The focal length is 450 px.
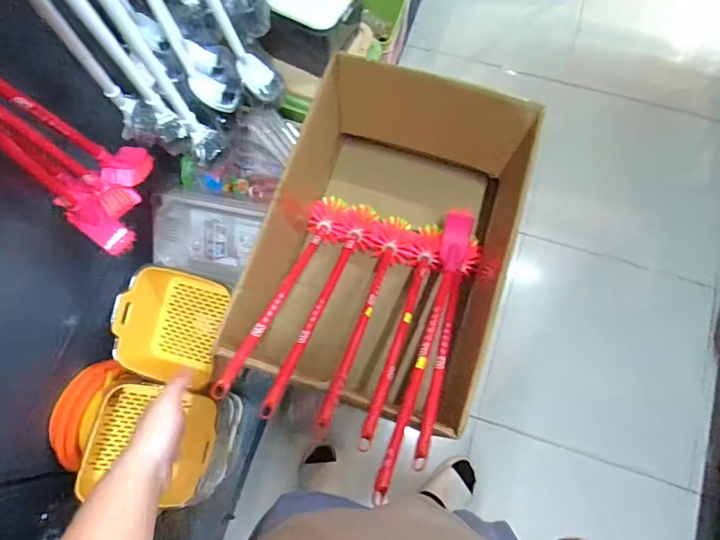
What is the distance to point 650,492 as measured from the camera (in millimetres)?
1341

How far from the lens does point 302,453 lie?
1399mm

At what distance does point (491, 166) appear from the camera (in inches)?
36.52

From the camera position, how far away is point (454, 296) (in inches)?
32.41

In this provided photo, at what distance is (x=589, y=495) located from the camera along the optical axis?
1402 mm

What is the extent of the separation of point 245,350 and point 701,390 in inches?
60.12

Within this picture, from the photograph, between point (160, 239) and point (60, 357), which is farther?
point (160, 239)

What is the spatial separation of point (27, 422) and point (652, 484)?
1653 millimetres

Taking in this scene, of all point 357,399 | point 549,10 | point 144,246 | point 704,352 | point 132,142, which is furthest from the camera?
point 549,10

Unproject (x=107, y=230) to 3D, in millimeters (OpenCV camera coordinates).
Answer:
(-452, -70, 810)

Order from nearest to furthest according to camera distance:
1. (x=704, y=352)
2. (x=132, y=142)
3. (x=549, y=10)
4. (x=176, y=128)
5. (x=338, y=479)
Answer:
1. (x=176, y=128)
2. (x=132, y=142)
3. (x=338, y=479)
4. (x=704, y=352)
5. (x=549, y=10)

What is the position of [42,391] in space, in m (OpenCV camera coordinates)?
(-0.692, 0.265, 0.988)

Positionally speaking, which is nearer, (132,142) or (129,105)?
(129,105)

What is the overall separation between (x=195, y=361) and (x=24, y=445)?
0.378 meters

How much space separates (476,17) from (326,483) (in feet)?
6.758

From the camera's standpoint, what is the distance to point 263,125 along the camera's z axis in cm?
110.6

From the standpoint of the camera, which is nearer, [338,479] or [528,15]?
[338,479]

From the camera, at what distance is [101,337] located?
1074 millimetres

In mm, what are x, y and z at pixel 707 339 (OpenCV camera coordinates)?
(1172, 233, 1528)

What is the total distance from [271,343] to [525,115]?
66.9 centimetres

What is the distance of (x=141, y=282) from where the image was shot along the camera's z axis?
992 mm

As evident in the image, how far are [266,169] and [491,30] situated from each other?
1.482 metres

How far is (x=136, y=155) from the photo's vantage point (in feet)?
2.897
